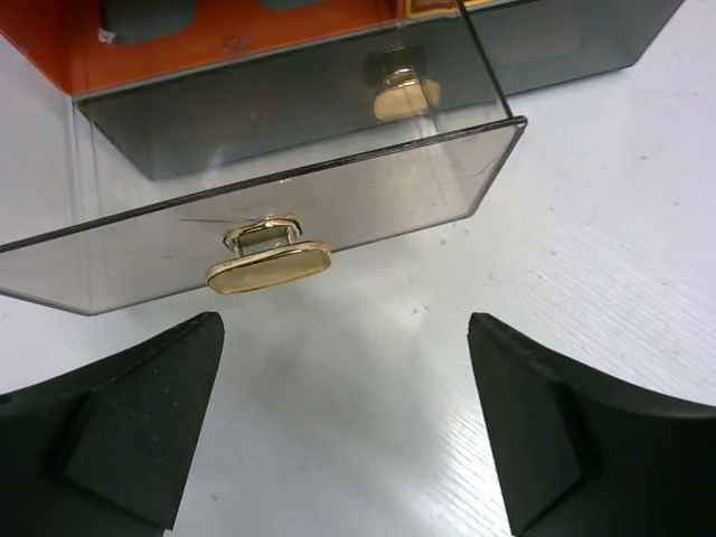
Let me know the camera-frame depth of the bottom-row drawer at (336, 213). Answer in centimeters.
14.4 centimeters
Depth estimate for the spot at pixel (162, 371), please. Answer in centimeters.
10.8 centimeters
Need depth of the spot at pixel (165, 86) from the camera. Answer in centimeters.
21.1 centimeters
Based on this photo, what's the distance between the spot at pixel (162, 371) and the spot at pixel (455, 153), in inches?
3.9 inches
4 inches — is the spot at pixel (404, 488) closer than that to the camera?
no
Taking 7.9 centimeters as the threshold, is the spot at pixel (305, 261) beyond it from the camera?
yes
